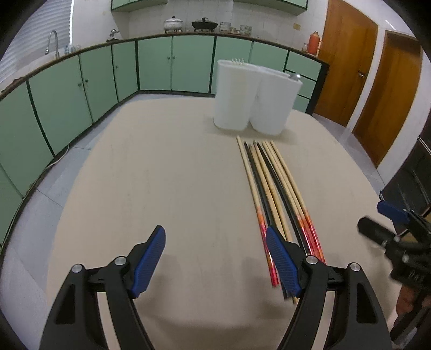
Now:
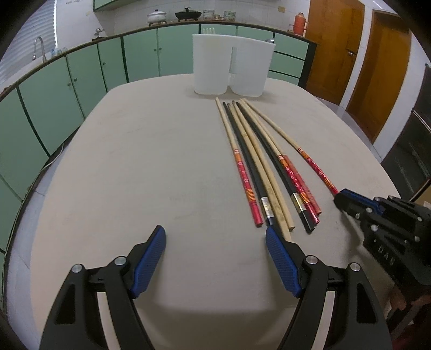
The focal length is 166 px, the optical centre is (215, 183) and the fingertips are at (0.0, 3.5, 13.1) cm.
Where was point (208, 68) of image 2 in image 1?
[232, 102]
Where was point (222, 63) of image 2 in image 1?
[246, 99]
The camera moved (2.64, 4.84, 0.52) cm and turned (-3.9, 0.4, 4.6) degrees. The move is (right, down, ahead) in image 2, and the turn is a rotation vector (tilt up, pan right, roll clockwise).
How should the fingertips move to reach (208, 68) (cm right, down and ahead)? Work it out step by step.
Match in image 1: (232, 102)
Lens distortion: too large to triangulate
Depth by eye ≈ 24.1 cm
Right of the camera ≈ -1.1 cm
Down from the camera ≈ -20.2 cm
Offset = (right, down, depth) - fingertips = (-1.1, -20.2, 24.1) - (0.0, 3.5, 13.1) = (-1.1, -23.7, 11.0) cm
Would closing now pinch that exact spot? no
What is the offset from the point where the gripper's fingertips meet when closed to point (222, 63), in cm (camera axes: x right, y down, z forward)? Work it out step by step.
Match in image 1: (246, 99)
Lens distortion: too large to triangulate
Depth by eye ≈ 23.5 cm
Right of the camera ≈ 1.2 cm
Down from the camera ≈ -21.0 cm
Offset = (right, down, depth) - fingertips = (1.2, -21.0, 23.5) - (0.0, 3.5, 13.1) = (1.2, -24.5, 10.4) cm
Would closing now pinch that exact spot? no
